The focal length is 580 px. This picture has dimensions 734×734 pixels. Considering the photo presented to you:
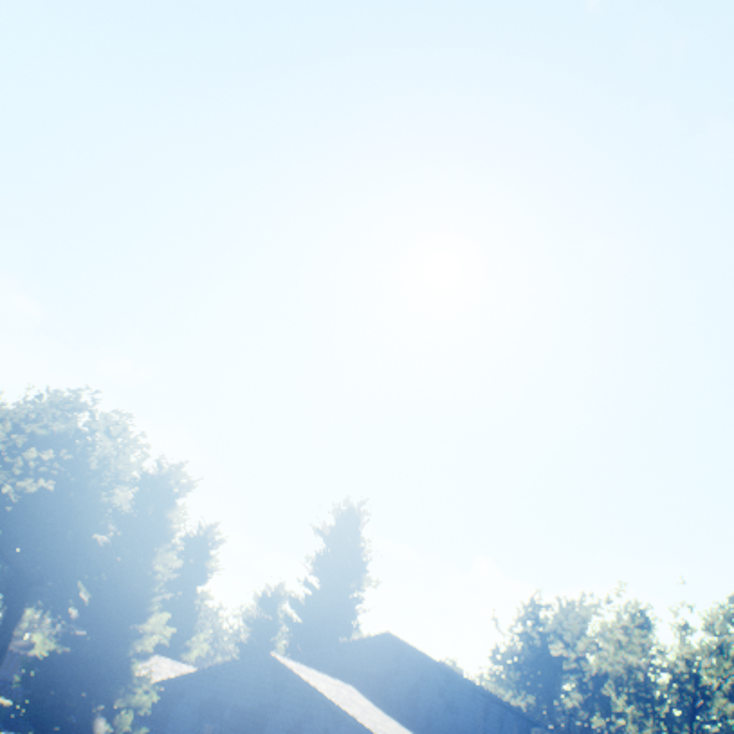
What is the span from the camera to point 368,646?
1307 inches

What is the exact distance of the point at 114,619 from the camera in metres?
27.2

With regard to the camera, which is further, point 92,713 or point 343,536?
point 343,536

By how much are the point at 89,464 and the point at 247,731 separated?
39.4 meters

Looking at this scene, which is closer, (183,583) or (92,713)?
(92,713)

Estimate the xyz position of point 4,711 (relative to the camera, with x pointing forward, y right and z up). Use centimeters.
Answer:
(4223, -2914, -2782)

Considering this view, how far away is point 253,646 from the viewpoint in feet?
185

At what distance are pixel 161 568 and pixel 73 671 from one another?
6.03m

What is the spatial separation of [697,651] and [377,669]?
33.1 meters

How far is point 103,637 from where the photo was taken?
27.4m

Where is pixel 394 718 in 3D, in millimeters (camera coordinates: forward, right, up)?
(26329, 1133, -16676)

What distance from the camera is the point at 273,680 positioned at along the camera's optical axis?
77.8 ft

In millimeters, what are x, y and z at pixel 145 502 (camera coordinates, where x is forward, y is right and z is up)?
(30855, -12534, -7763)

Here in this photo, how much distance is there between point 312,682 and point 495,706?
1410 centimetres

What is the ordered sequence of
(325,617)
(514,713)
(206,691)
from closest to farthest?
(206,691)
(514,713)
(325,617)

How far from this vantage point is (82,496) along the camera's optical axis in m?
54.2

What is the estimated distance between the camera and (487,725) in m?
30.3

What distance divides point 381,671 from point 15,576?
1818 inches

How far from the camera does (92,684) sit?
26.0 meters

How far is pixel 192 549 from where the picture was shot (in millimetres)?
57730

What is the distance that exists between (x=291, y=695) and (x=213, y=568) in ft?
123

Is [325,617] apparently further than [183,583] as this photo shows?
No

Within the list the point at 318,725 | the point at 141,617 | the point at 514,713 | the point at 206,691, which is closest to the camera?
the point at 318,725
